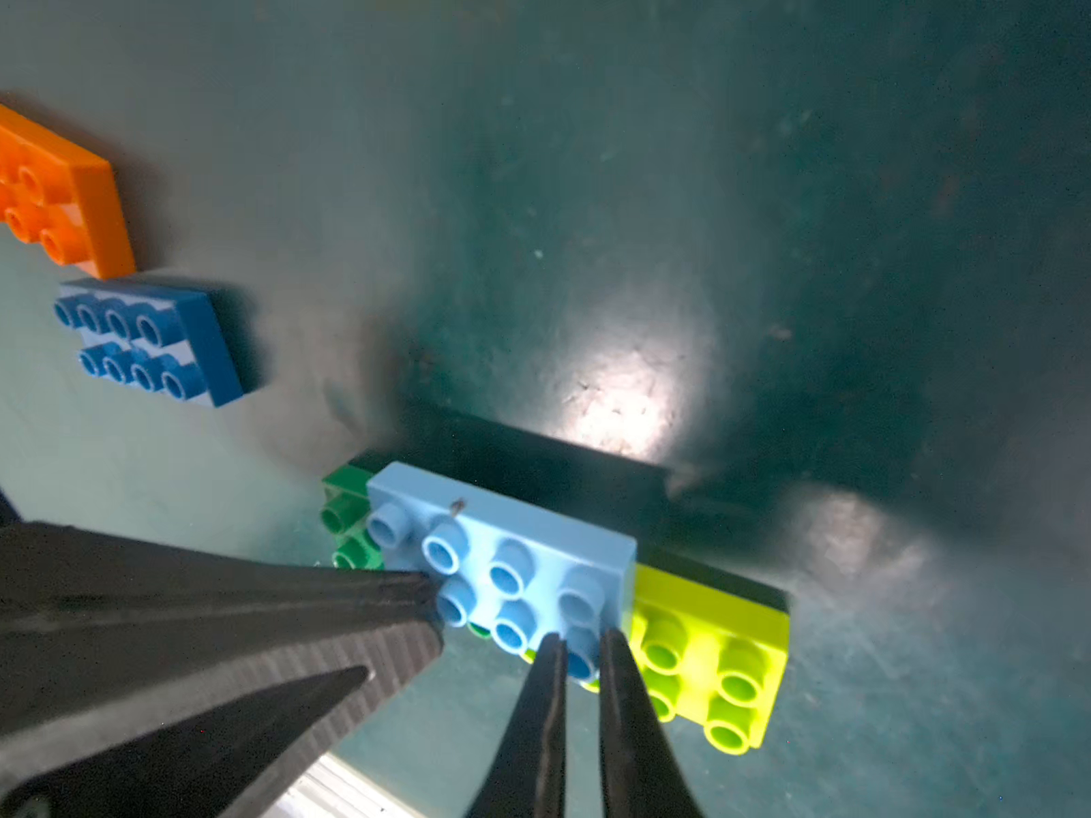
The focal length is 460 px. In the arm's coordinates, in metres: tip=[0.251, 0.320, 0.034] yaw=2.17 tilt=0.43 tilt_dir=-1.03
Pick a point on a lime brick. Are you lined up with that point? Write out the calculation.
Lime brick: at (708, 651)
Where the gripper would land: (567, 664)
Gap right in the picture ≈ 0.026 m
Gap up in the picture ≈ 0.002 m
Picture right, in the arm's axes = (cos(yaw), sin(yaw)) = (cos(2.17), sin(2.17)) = (-0.564, 0.826)
Picture up, in the arm's axes = (-sin(yaw), cos(yaw)) = (-0.826, -0.564)
Move = gap right × picture right + gap up × picture up = 0.026 × (-0.564, 0.826) + 0.002 × (-0.826, -0.564) = (-0.016, 0.020) m
Goal = tip + move = (0.251, 0.320) + (-0.016, 0.020) = (0.235, 0.340) m
Distance to move = √((-0.016)² + 0.020²) = 0.026 m
Lined up (within 0.02 m)? 0.026 ≥ 0.02, so no
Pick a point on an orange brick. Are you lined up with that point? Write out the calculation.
Orange brick: at (27, 176)
Where the gripper would land: (567, 664)
Gap right in the picture ≈ -0.176 m
Gap up in the picture ≈ 0.085 m
Picture right, in the arm's axes = (cos(yaw), sin(yaw)) = (cos(2.17), sin(2.17)) = (-0.564, 0.826)
Picture up, in the arm's axes = (-sin(yaw), cos(yaw)) = (-0.826, -0.564)
Move = gap right × picture right + gap up × picture up = -0.176 × (-0.564, 0.826) + 0.085 × (-0.826, -0.564) = (0.029, -0.193) m
Goal = tip + move = (0.251, 0.320) + (0.029, -0.193) = (0.280, 0.127) m
Distance to move = √(0.029² + (-0.193)²) = 0.195 m
Lined up (within 0.02 m)? 0.195 ≥ 0.02, so no
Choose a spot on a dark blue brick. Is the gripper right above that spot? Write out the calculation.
Dark blue brick: at (147, 339)
Where the gripper would land: (567, 664)
Gap right in the picture ≈ -0.136 m
Gap up in the picture ≈ 0.046 m
Picture right, in the arm's axes = (cos(yaw), sin(yaw)) = (cos(2.17), sin(2.17)) = (-0.564, 0.826)
Picture up, in the arm's axes = (-sin(yaw), cos(yaw)) = (-0.826, -0.564)
Move = gap right × picture right + gap up × picture up = -0.136 × (-0.564, 0.826) + 0.046 × (-0.826, -0.564) = (0.039, -0.138) m
Goal = tip + move = (0.251, 0.320) + (0.039, -0.138) = (0.290, 0.182) m
Distance to move = √(0.039² + (-0.138)²) = 0.143 m
Lined up (within 0.02 m)? 0.143 ≥ 0.02, so no
